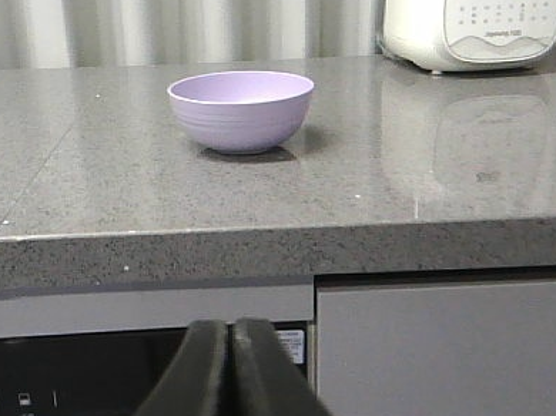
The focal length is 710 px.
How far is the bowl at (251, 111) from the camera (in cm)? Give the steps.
Actual size ≈ 11.5 cm
Opposite edges: (174, 111), (305, 111)
Size in the image = 305 − 174 = 131 px
Depth = focal length × actual size / size in the image = 710 × 11.5 / 131 = 62.3 cm
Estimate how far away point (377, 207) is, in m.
0.516
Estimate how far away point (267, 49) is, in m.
1.116
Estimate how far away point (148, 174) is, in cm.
60.4
